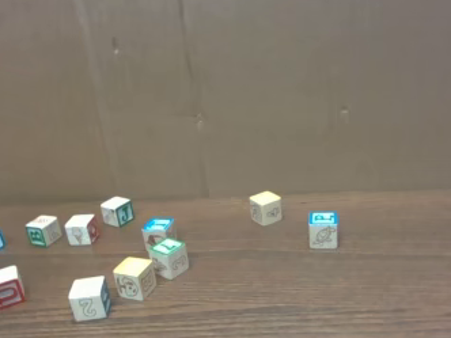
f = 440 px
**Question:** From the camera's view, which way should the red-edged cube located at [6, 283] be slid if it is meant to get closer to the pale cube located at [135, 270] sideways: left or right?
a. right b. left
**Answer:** a

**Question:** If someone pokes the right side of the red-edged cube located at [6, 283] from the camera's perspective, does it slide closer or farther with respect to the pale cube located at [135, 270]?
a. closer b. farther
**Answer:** b

